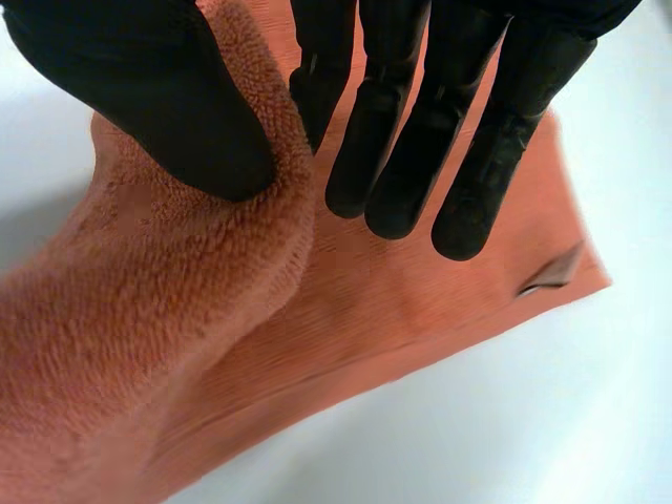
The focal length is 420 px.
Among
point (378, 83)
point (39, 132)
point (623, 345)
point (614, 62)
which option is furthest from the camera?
point (614, 62)

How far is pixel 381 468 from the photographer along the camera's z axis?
0.644ft

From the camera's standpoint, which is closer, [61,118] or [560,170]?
[61,118]

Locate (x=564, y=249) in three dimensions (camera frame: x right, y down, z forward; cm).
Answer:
(16.4, 0.1, 29.0)

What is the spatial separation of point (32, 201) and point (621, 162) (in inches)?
17.19

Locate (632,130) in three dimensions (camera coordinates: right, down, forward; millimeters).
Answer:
(290, -114, 396)

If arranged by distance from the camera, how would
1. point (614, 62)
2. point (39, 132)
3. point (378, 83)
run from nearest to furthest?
point (378, 83) → point (39, 132) → point (614, 62)

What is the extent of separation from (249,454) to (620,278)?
0.294m

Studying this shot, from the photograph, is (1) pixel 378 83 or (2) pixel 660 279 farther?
(2) pixel 660 279

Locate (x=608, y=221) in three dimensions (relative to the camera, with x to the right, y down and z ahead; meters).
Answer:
(0.219, -0.022, 0.326)

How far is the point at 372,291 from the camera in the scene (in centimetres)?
21.9

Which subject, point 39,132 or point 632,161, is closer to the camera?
point 39,132

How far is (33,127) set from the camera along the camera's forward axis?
0.187 m

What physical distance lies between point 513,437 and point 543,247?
0.126 m

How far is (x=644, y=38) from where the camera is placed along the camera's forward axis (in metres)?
0.477

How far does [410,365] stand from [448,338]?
29 mm

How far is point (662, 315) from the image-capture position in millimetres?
327

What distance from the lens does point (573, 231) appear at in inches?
11.86

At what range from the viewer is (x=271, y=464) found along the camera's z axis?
18.0 centimetres

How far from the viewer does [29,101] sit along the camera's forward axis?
0.620 feet

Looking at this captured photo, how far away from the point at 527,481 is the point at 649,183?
0.991ft

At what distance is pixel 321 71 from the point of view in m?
0.138
